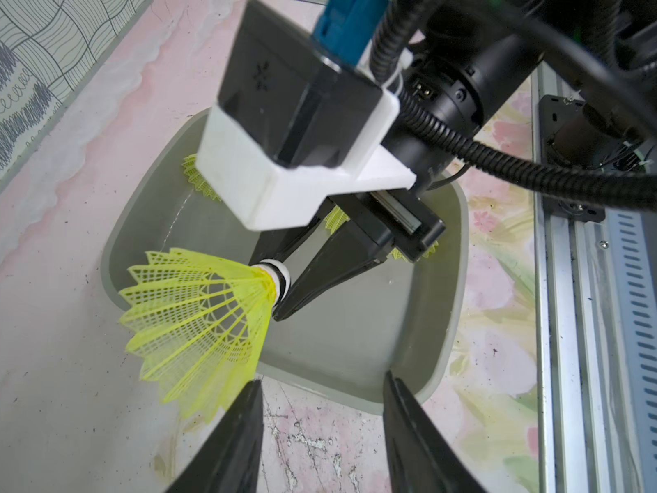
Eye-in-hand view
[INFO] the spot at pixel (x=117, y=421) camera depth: 0.280 m
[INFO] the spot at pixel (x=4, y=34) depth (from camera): 0.355 m
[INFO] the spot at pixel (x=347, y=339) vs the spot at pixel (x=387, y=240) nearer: the spot at pixel (x=387, y=240)
